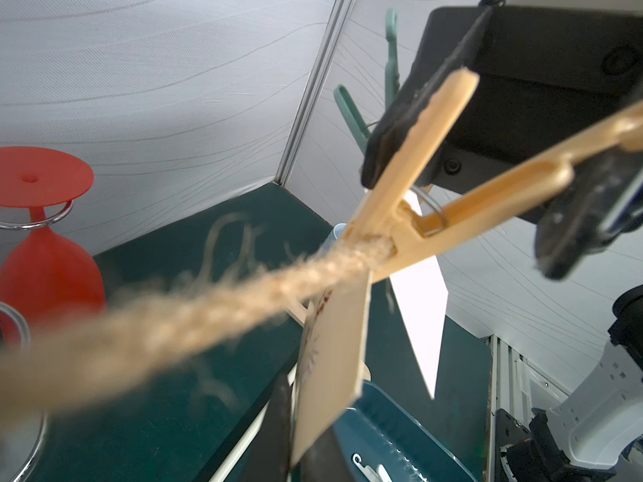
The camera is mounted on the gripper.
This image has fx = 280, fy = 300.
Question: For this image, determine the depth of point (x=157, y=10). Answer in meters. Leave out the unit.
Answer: 0.322

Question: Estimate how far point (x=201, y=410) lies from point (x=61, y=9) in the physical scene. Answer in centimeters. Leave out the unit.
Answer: 46.5

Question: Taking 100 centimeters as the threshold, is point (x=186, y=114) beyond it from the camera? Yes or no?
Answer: No.

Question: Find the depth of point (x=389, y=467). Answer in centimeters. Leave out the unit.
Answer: 43.9

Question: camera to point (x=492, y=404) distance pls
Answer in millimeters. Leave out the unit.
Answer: 613

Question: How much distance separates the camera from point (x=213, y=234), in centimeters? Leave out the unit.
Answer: 60.8

